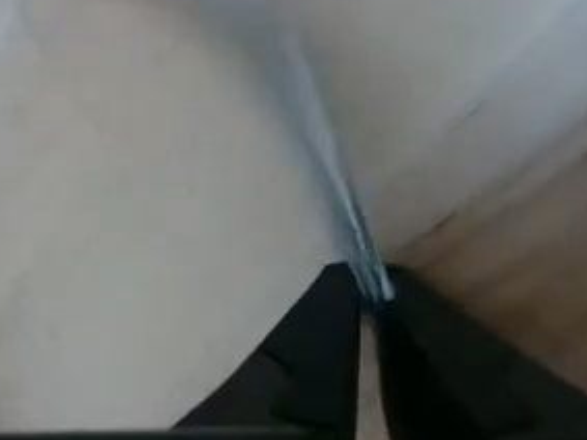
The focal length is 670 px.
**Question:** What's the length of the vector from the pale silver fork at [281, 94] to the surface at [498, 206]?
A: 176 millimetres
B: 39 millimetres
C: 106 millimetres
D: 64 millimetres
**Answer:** B

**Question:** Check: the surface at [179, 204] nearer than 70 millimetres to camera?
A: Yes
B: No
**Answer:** B

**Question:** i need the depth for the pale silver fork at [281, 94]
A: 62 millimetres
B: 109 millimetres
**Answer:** B

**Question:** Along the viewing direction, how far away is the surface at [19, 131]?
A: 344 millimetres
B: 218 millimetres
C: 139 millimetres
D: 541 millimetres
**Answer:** C

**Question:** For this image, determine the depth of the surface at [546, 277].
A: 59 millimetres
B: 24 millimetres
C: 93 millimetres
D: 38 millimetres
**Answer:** C

